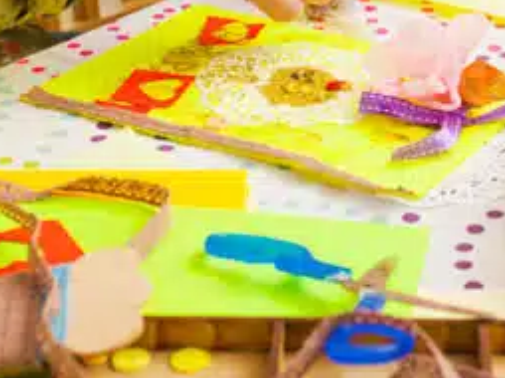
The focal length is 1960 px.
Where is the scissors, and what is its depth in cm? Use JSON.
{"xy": [366, 289], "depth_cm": 86.7}
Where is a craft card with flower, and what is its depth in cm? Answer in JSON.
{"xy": [307, 94], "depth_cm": 106.4}
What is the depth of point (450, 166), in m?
1.00
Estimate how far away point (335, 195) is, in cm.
97.5
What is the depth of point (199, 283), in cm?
89.9
